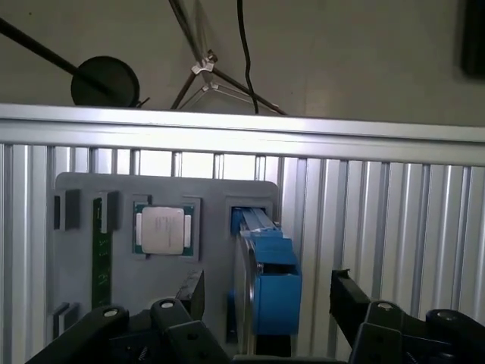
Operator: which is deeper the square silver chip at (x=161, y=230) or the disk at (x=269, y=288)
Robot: the square silver chip
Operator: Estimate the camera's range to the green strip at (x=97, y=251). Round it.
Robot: ~26 cm
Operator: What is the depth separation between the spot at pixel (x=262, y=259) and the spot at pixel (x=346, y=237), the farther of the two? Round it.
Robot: ~16 cm
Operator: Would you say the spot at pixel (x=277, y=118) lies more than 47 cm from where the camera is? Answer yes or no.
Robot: no
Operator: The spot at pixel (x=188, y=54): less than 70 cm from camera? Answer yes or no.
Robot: no
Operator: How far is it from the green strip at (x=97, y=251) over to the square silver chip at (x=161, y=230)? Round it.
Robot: ~6 cm
